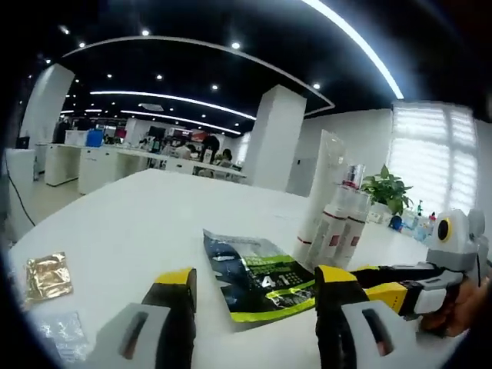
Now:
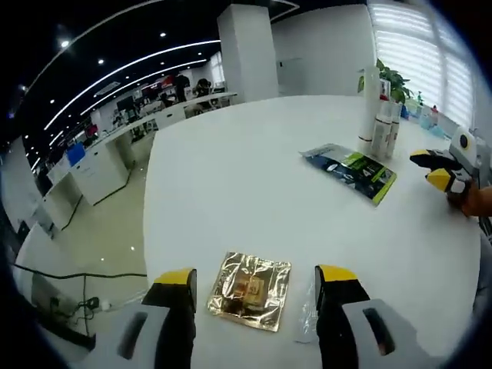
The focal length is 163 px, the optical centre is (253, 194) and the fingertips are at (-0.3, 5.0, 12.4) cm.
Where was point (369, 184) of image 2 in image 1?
[258, 298]
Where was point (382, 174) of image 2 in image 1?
[299, 291]
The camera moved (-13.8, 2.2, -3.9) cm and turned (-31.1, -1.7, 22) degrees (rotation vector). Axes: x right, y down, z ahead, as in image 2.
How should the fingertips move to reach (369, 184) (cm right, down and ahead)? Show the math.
Same point in image 1: (258, 298)
Lens distortion: too large to triangulate
Estimated depth ≈ 18.5 cm
Right of the camera ≈ 16.2 cm
Down from the camera ≈ -1.5 cm
Offset = (right, down, depth) - fingertips = (16.2, -1.5, 18.5) - (-0.3, 5.0, 12.4) = (16.5, -6.5, 6.1) cm
If I closed now, would that point be between the fingertips? no
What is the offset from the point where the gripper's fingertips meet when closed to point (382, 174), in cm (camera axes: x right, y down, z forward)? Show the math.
Same point in image 1: (299, 291)
Lens distortion: too large to triangulate
Estimated depth ≈ 19.7 cm
Right of the camera ≈ 20.5 cm
Down from the camera ≈ -3.2 cm
Offset = (right, down, depth) - fingertips = (20.5, -3.2, 19.7) - (-0.3, 5.0, 12.4) = (20.8, -8.2, 7.3) cm
If I closed now, would that point be between the fingertips? no
